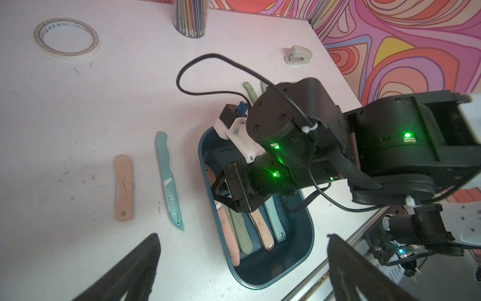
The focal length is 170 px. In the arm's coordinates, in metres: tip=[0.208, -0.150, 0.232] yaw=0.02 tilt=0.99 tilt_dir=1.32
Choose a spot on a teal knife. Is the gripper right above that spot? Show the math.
Teal knife: at (161, 138)
Going straight down, the gripper lands at: (192, 240)
Offset right in the picture ≈ -0.077 m
Offset up in the picture ≈ 0.159 m
Picture right, in the arm's axes = (cos(yaw), sin(yaw)) = (cos(0.02), sin(0.02)) = (1.000, 0.020)
Picture up, in the arm's axes = (-sin(yaw), cos(yaw)) = (-0.020, 1.000)
Move = offset right × picture right + offset up × picture up = -0.077 × (1.000, 0.020) + 0.159 × (-0.020, 1.000) = (-0.080, 0.157) m
New position = tip + move = (0.208, -0.150) + (-0.080, 0.157) = (0.128, 0.007) m
Distance to move = √((-0.080)² + 0.157²) = 0.176 m
Lined up (within 0.02 m)? 0.176 ≥ 0.02, so no
